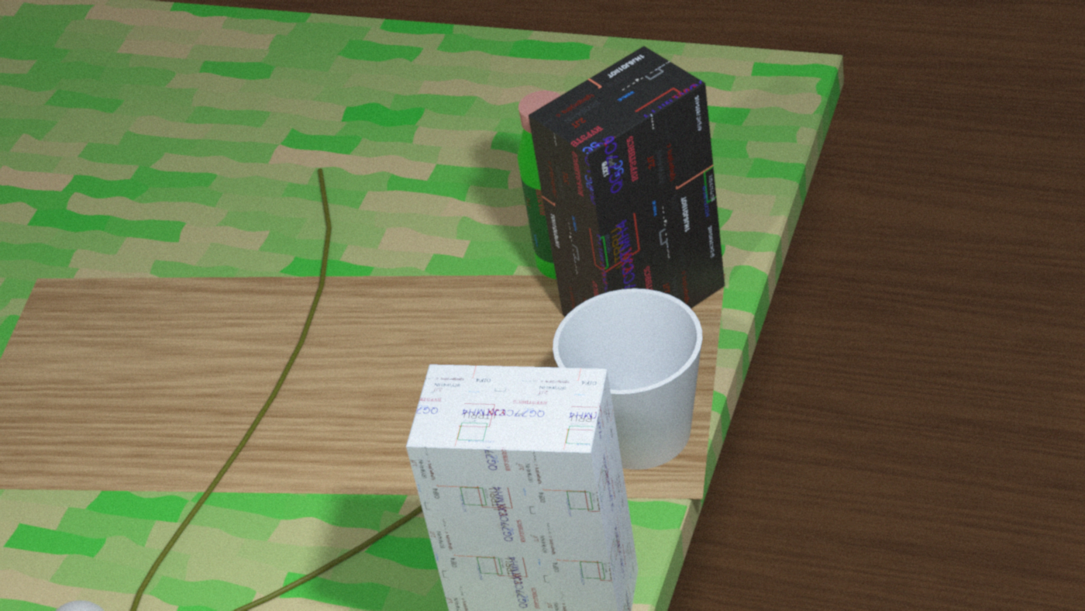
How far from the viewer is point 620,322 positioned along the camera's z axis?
1269 millimetres

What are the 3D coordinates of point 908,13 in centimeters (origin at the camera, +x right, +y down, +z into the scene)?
(47.4, -37.8, 261.8)

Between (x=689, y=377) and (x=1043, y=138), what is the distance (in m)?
1.31

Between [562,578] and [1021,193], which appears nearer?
[562,578]

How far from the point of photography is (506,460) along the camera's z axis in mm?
1058

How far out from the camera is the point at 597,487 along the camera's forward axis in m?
1.06

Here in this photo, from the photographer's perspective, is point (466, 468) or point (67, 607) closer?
point (466, 468)

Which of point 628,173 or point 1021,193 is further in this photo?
point 1021,193

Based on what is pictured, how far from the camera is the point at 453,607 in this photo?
115.4 cm

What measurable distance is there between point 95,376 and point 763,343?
0.99 m

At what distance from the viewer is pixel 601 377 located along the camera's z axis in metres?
1.08

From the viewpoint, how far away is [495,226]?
144.8 centimetres

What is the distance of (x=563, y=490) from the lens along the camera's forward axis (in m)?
1.07

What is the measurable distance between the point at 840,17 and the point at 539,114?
4.782 ft

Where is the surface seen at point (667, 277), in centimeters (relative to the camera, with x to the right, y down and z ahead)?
(8.2, -1.9, 132.4)

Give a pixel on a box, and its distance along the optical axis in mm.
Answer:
(524, 488), 1072 mm

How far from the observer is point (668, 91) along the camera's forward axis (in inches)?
49.22

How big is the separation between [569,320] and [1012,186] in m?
1.23
